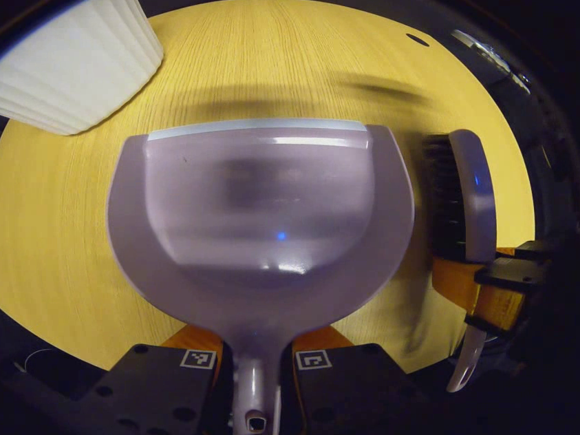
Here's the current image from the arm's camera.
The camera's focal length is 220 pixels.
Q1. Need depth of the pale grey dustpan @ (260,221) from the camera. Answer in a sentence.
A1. The pale grey dustpan @ (260,221) is at a depth of 14.3 cm.

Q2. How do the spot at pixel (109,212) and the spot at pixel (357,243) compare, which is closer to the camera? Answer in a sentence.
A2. Comparing the spot at pixel (109,212) with the spot at pixel (357,243), the nearer to the camera is the spot at pixel (109,212).

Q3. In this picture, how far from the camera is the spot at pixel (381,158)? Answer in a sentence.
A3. The estimated depth of the spot at pixel (381,158) from the camera is 15.0 cm.

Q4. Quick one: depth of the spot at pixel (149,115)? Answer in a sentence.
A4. In this image, the depth of the spot at pixel (149,115) is roughly 14.9 cm.

